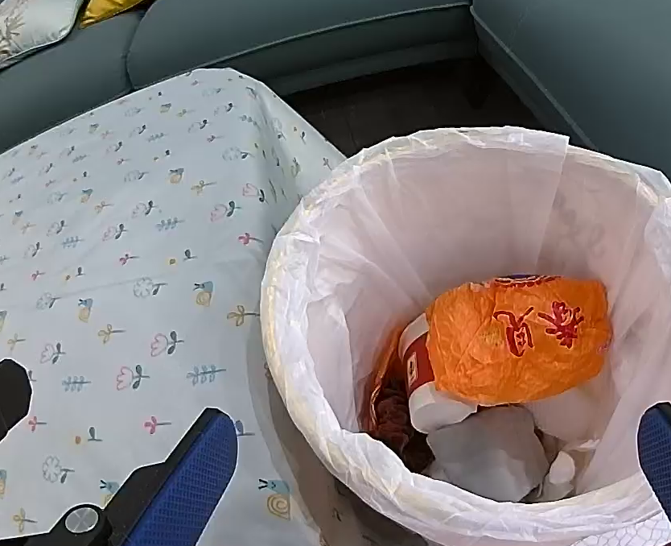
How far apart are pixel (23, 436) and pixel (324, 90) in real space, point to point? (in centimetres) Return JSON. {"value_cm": 116.2}
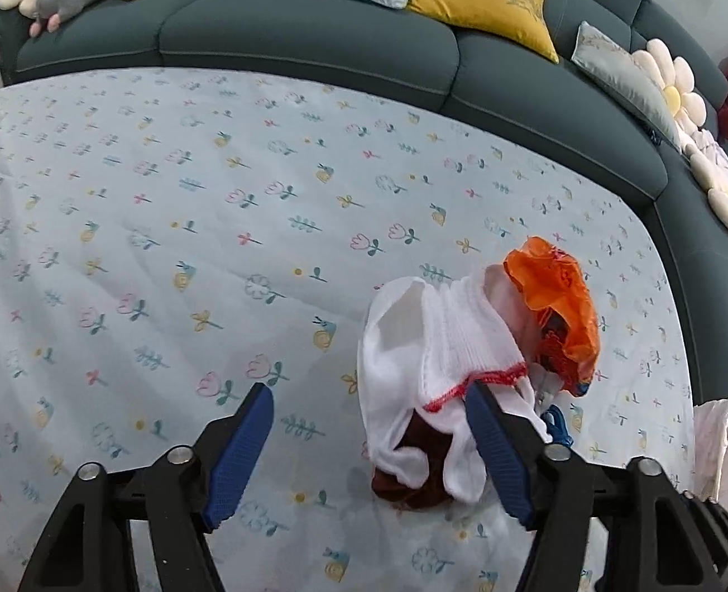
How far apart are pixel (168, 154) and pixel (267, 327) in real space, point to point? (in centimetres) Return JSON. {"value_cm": 18.4}
